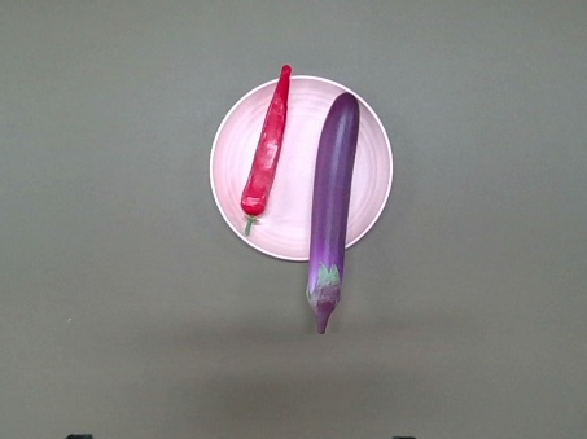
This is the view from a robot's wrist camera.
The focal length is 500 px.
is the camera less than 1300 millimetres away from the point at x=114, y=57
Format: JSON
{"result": true}

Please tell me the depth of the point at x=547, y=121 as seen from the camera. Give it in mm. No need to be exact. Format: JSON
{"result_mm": 570}

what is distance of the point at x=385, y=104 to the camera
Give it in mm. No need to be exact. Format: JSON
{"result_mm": 571}

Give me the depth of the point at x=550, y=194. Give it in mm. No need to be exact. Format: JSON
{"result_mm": 571}

